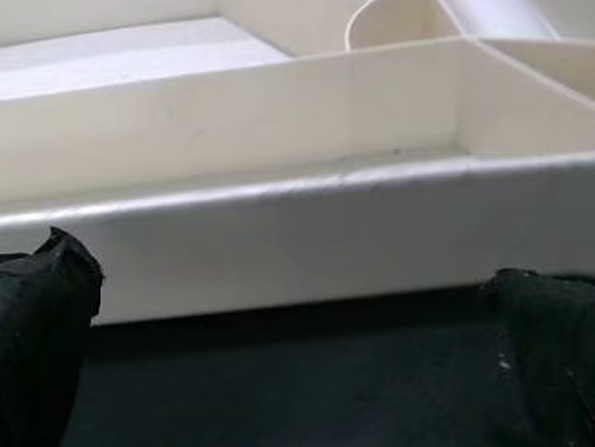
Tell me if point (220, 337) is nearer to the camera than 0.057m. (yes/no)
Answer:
No
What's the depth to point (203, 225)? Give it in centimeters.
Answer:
The depth is 12.0cm.
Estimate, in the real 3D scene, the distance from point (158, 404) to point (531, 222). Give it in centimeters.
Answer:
The distance is about 7.9cm.
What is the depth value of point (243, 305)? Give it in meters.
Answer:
It's about 0.138m away.
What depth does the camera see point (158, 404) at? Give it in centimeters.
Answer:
Looks like 13.1cm.
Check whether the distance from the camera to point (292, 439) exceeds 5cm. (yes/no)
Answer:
Yes
